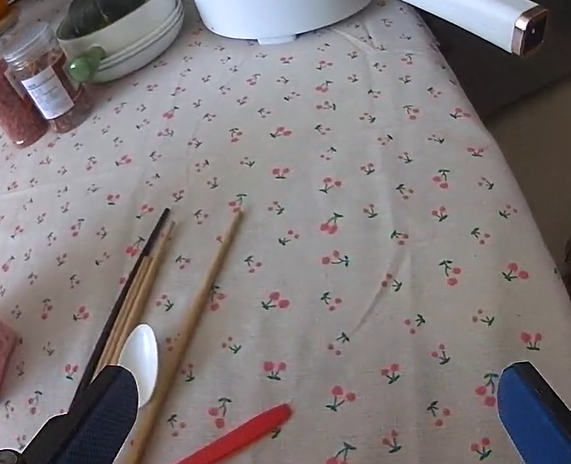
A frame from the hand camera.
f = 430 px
Question: How far into the scene is the red spoon located at (212, 453), counting from the camera, in cm? Tell me briefly.
Answer: It's 21.5 centimeters away.

Question: Now find how far the red spoon located at (212, 453) is from the spot at pixel (219, 102). (in cm) Tell me briefly.
Answer: It comes to 30.6 centimeters.

Question: The white spoon located at (145, 362) is how far from the camera, in cm? Tell me briefly.
Answer: It's 24.7 centimeters away.

Question: Which lies at the greater depth: the spot at pixel (354, 363) or the spot at pixel (31, 67)? Tell me briefly.
Answer: The spot at pixel (31, 67), it's more distant.

Question: What depth would a depth sensor at the camera report for the spot at pixel (557, 134), in cm? Tell me briefly.
Answer: It's 65.9 centimeters away.

Question: Say whether the spot at pixel (381, 204) sits closer to the lens than the spot at pixel (219, 102) does.
Answer: yes

